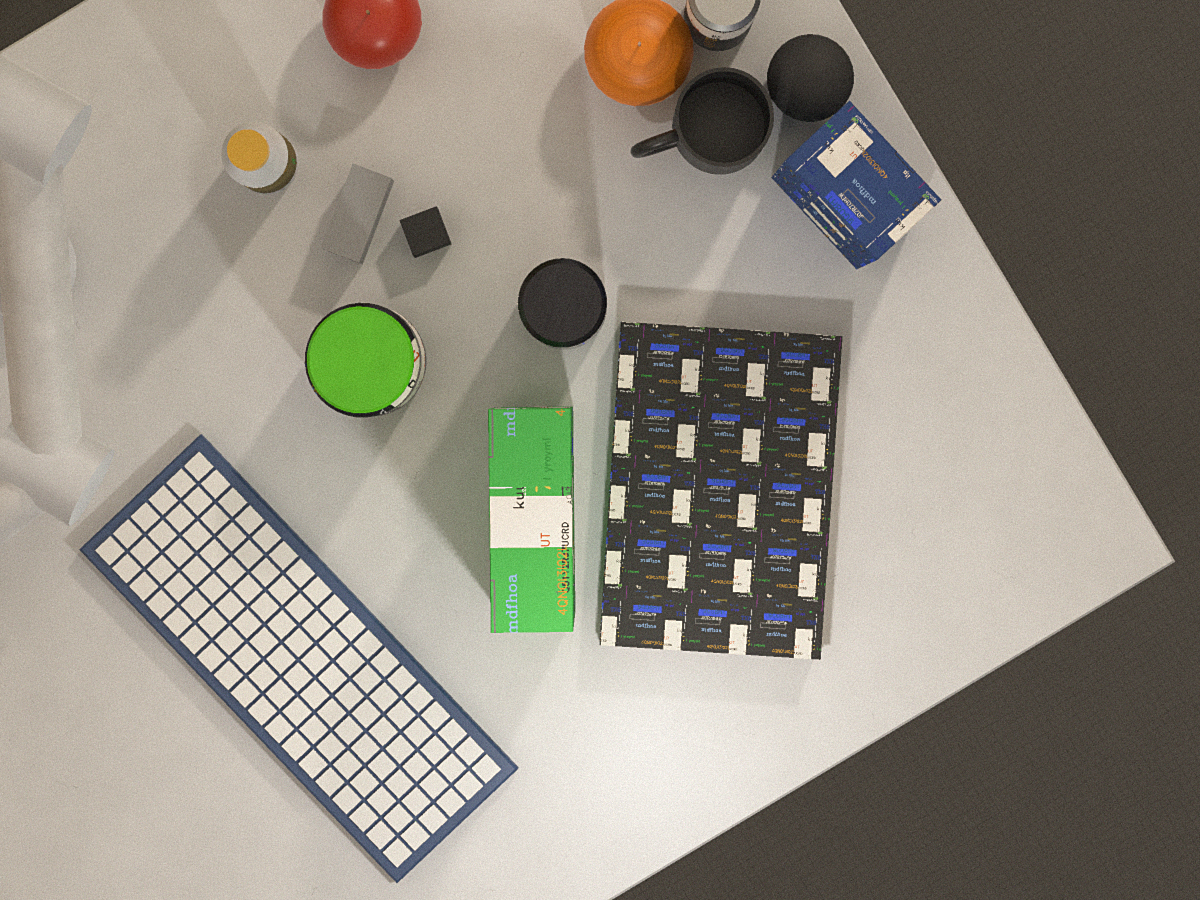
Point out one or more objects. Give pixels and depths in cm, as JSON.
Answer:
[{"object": "bottle", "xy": [259, 158], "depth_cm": 213.7}, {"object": "box", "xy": [531, 519], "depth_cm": 208.1}]

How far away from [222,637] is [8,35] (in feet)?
3.004

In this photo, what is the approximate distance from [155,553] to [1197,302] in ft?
3.861

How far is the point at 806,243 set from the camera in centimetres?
226.7

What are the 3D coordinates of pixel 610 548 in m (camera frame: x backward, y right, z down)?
(-2.244, 0.008, 0.076)

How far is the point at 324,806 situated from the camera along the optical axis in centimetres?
226.4

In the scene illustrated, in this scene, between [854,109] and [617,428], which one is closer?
[854,109]

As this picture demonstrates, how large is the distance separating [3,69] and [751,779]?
2.593ft

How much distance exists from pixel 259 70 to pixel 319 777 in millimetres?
551

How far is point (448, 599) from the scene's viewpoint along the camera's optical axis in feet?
7.456

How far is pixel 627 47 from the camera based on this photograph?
2.187 meters

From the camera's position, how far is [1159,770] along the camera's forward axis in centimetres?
293.2

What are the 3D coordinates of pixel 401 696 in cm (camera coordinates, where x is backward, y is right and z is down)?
(-226.0, -15.4, 19.1)

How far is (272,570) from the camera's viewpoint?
2.255 metres

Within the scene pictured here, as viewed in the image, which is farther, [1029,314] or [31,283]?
[1029,314]

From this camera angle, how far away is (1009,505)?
2.271 m

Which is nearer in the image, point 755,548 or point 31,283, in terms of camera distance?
point 31,283

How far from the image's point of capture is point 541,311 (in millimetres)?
2146
